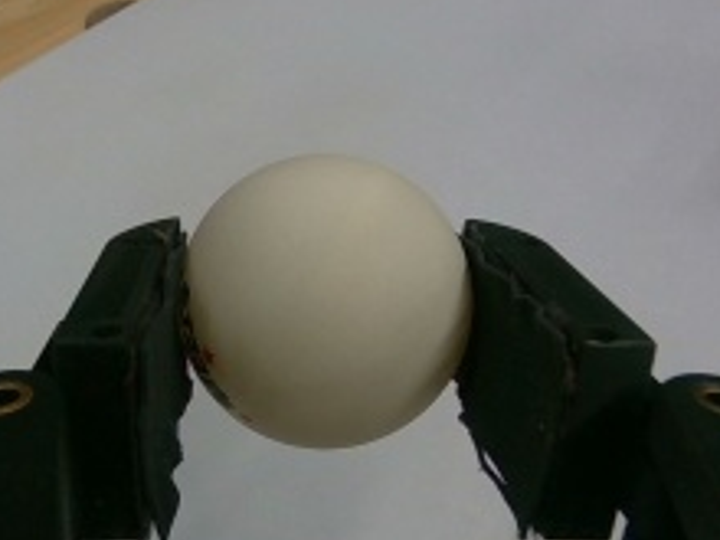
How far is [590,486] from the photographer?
82 mm

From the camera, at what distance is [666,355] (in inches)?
11.57

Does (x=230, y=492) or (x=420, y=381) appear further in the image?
(x=230, y=492)

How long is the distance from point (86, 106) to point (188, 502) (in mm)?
207

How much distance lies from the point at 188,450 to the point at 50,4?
320 millimetres

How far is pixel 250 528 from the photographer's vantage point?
0.226m

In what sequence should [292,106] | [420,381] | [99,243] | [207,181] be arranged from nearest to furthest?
[420,381]
[99,243]
[207,181]
[292,106]

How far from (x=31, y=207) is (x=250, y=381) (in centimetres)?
24.2

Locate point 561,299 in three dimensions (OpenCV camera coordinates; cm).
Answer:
(2.2, 0.3, 8.5)

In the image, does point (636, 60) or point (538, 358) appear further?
point (636, 60)

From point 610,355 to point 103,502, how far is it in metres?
0.056

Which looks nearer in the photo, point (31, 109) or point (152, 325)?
point (152, 325)

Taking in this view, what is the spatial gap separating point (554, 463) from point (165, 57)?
33.9 centimetres

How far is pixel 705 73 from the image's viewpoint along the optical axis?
16.28 inches

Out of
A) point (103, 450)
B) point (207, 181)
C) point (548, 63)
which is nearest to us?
point (103, 450)

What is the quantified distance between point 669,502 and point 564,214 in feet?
0.894

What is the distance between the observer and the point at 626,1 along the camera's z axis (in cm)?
45.0

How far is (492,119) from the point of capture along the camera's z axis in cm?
36.9

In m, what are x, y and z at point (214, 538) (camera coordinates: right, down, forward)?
(-0.047, 0.085, 0.222)

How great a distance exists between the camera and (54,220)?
28.9 centimetres

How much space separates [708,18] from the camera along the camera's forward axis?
44.9cm

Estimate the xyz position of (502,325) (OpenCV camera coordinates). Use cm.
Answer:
(1.7, 0.7, 9.1)

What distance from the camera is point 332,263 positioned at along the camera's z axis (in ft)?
0.296
